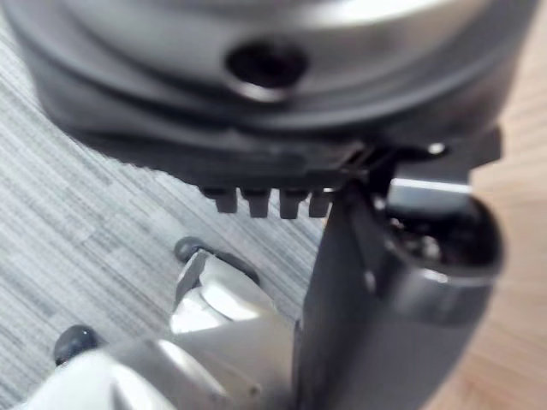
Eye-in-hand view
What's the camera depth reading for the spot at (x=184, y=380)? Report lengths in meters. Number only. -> 0.099
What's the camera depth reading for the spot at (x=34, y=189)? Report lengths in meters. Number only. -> 0.507
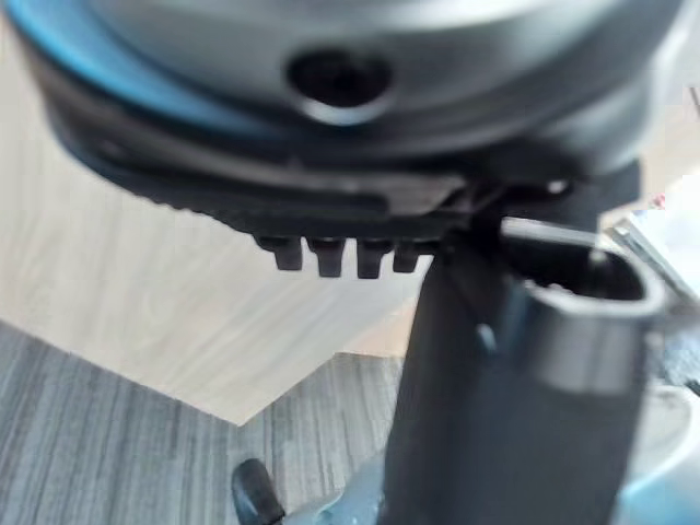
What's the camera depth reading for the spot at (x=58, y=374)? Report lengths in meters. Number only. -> 0.541
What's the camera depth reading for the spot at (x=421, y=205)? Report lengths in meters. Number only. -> 0.054
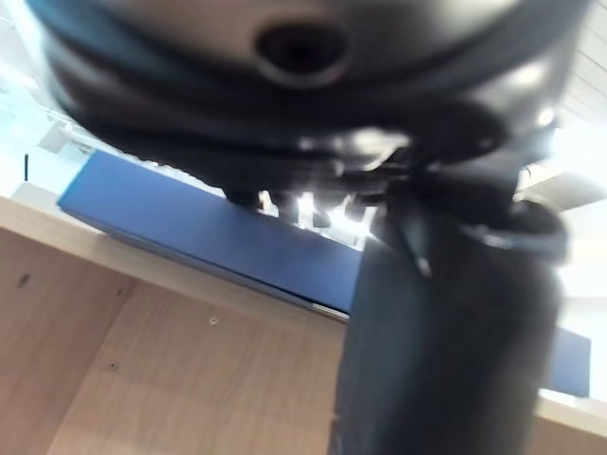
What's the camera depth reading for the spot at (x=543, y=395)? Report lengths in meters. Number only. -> 0.198
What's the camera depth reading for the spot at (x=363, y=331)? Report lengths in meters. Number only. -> 0.078
